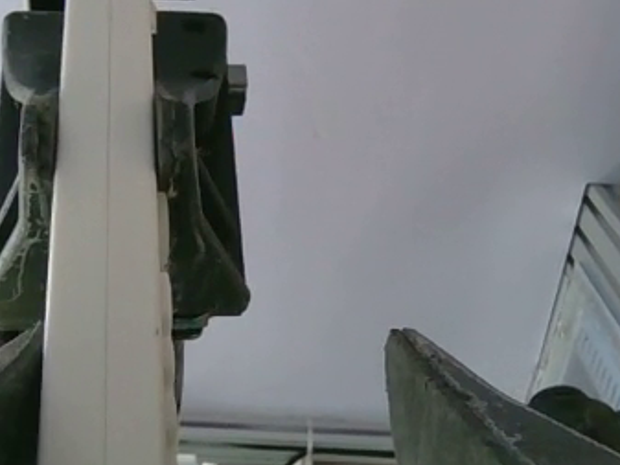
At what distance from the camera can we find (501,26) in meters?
0.629

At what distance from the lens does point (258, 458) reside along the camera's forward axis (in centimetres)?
81.5

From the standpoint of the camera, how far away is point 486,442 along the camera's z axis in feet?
0.308

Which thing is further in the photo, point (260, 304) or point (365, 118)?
point (260, 304)

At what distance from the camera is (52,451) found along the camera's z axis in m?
0.114

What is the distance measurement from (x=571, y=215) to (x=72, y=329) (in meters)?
0.648

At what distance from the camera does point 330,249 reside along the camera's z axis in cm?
72.3

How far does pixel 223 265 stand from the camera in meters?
0.190

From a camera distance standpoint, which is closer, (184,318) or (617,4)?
(184,318)

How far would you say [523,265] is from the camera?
0.742 m

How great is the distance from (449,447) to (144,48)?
0.105 metres

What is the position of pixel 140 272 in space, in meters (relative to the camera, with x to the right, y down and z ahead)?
(-0.029, 0.007, 0.134)

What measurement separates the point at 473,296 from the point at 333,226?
6.02 inches

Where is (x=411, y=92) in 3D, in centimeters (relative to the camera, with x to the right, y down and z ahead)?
(8.0, -11.3, 65.3)

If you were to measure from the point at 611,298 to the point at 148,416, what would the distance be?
591mm

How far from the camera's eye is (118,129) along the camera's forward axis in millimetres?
152

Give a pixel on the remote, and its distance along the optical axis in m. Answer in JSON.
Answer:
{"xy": [102, 322], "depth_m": 0.128}

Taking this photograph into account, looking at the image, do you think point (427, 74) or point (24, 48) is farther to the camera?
point (427, 74)
